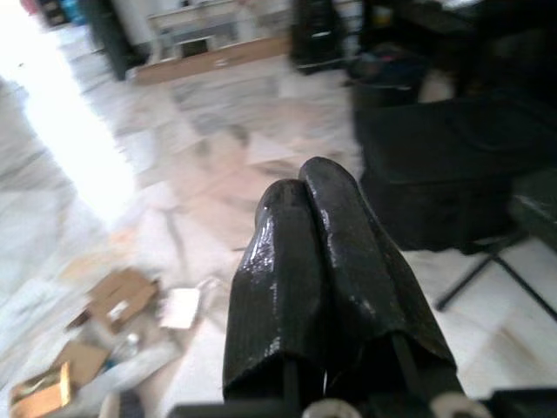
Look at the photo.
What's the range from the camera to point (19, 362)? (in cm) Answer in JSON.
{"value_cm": 88.5}
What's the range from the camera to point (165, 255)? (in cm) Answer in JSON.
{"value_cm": 107.2}
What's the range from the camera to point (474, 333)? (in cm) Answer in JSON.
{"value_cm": 78.7}
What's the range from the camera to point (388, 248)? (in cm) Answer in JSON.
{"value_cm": 6.7}
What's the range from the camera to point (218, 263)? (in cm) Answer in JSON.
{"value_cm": 102.1}
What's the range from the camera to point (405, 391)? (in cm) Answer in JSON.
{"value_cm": 6.1}
